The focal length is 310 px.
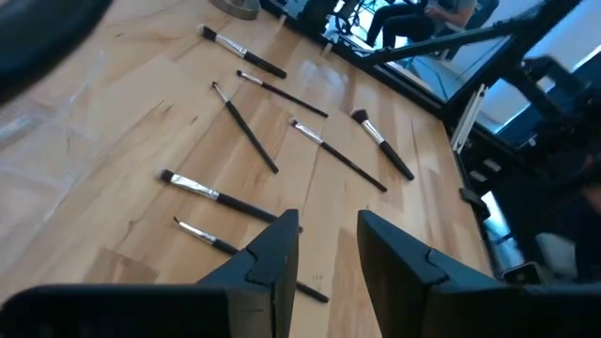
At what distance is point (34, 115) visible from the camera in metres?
0.24

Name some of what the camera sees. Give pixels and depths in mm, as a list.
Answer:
- brushes (239, 124): 351 mm

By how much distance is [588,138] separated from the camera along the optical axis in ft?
2.09

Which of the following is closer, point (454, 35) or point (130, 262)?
point (130, 262)

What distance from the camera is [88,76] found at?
0.29m

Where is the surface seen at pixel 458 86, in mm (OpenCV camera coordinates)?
(369, -201, 714)

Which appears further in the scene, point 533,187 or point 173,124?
point 533,187

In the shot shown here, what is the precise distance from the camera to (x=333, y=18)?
651 mm

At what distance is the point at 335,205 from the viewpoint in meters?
0.34

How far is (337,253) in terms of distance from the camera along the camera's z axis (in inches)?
11.75

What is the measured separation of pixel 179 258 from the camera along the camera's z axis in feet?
0.74

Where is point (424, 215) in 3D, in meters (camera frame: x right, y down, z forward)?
(0.167, 0.059, 0.414)

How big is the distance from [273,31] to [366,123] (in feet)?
0.84

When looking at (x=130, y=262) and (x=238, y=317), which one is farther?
(x=130, y=262)

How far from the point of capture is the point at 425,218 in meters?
0.41

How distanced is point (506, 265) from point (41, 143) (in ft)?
1.79

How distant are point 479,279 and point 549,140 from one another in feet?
2.68

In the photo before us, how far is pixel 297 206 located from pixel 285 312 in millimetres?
238
